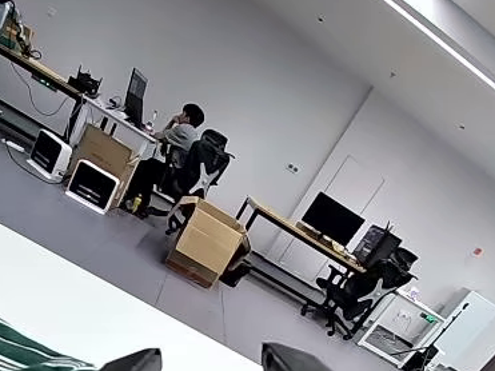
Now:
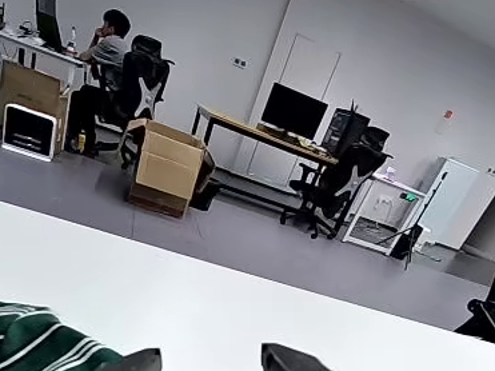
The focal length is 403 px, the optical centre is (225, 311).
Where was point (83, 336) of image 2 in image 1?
out of view
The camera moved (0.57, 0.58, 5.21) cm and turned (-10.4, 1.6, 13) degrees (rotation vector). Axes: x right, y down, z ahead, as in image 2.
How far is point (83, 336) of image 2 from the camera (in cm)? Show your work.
Match in image 1: out of view, so can't triangulate
Depth by eye ≈ 23.5 cm
